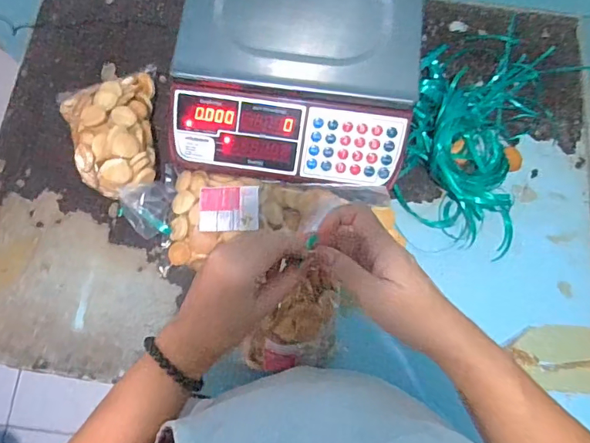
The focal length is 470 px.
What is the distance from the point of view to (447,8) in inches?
28.26

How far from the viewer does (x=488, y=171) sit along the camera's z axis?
63.5 centimetres

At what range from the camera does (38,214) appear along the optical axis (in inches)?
23.40

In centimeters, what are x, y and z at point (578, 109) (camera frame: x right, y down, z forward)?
(39.5, -16.0, 69.2)

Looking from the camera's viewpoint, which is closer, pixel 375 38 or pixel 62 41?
pixel 375 38

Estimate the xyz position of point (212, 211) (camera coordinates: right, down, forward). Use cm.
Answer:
(-10.4, -1.4, 57.0)

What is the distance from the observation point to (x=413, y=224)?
0.638m

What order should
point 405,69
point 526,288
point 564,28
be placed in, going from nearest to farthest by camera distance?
point 405,69 → point 526,288 → point 564,28

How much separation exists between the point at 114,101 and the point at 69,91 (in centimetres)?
13.1

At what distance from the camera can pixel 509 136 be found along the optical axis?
66.5 cm

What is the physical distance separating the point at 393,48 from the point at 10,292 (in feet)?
1.863

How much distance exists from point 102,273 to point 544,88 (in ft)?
2.182

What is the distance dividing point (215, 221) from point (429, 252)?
0.927 feet

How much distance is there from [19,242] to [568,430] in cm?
60.5

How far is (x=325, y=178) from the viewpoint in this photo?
0.594m

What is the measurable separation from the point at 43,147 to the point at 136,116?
158 mm

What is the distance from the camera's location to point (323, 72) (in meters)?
0.581

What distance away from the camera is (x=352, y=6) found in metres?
0.587

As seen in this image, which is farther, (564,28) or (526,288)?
(564,28)

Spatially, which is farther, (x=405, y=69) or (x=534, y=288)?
(x=534, y=288)

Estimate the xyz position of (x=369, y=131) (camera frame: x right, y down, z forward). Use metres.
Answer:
(0.088, -0.111, 0.577)

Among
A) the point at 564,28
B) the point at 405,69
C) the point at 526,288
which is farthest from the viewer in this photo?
the point at 564,28

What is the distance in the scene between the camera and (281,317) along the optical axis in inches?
17.52
